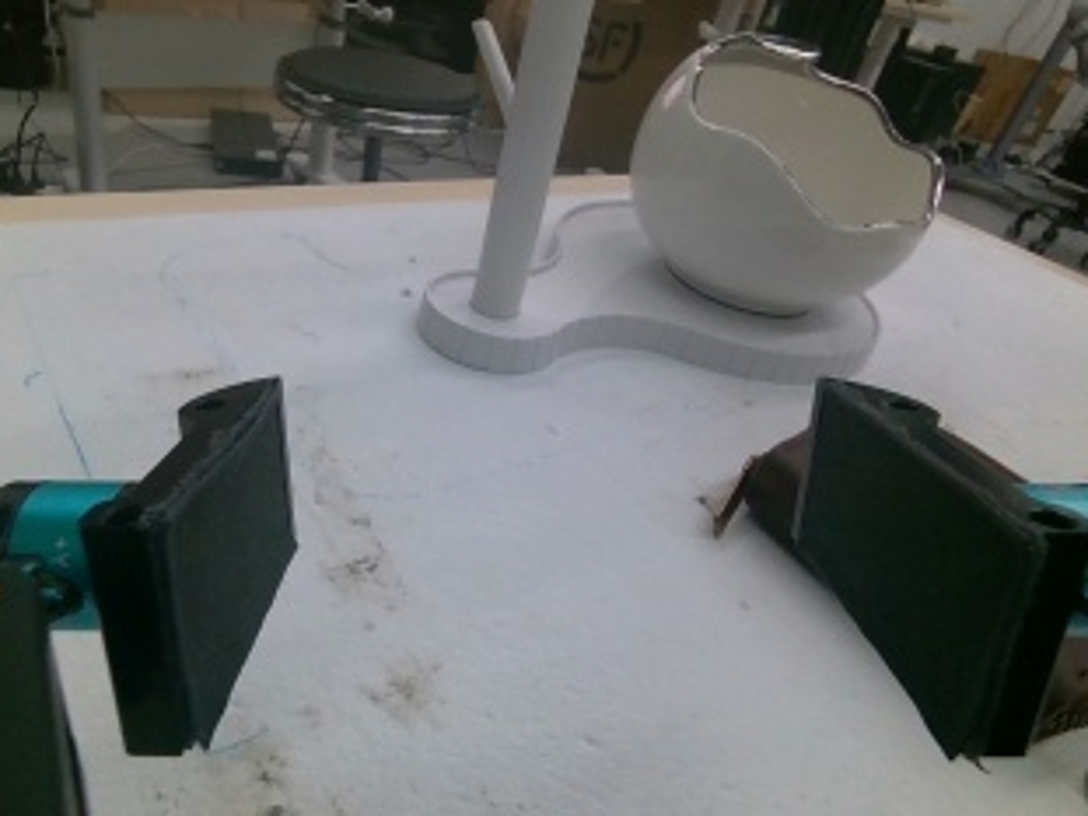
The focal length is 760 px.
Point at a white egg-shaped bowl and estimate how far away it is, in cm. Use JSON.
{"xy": [785, 190], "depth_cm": 29.3}
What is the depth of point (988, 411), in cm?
36.0
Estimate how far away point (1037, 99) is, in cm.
329.5
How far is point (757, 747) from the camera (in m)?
0.181
